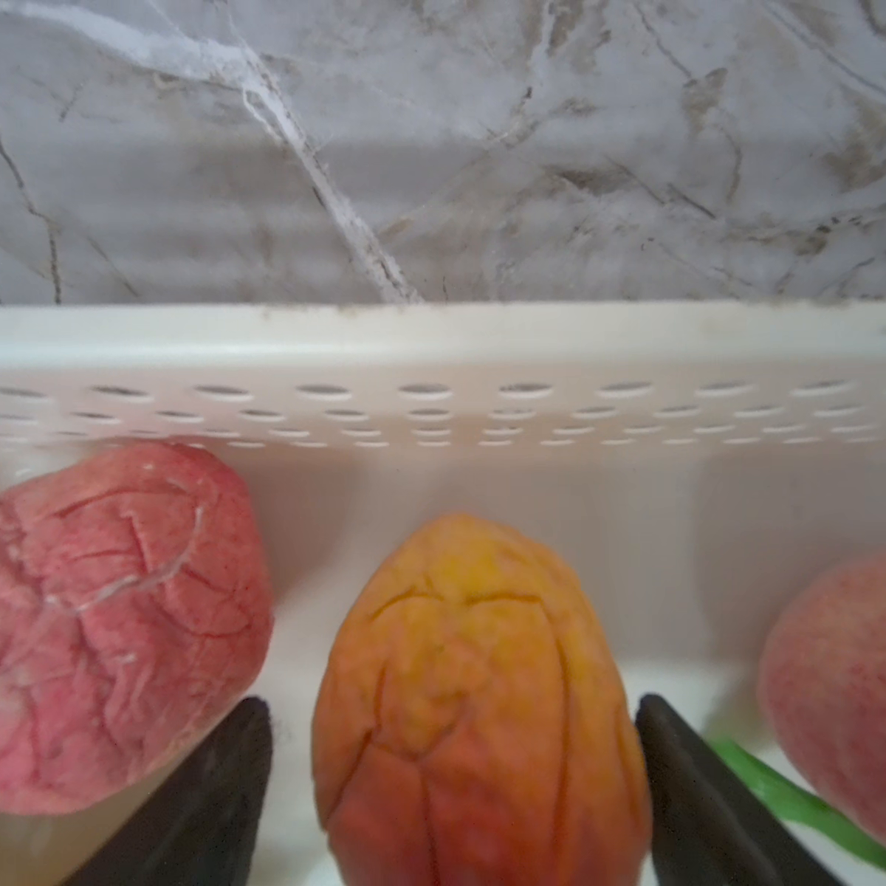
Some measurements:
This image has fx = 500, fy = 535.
The leaf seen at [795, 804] would vanish from the frame earliest under a pan in which direction, right or left?
(A) left
(B) right

A

Would someone who claims the leaf lies right of the image centre be mistaken?
(A) no
(B) yes

A

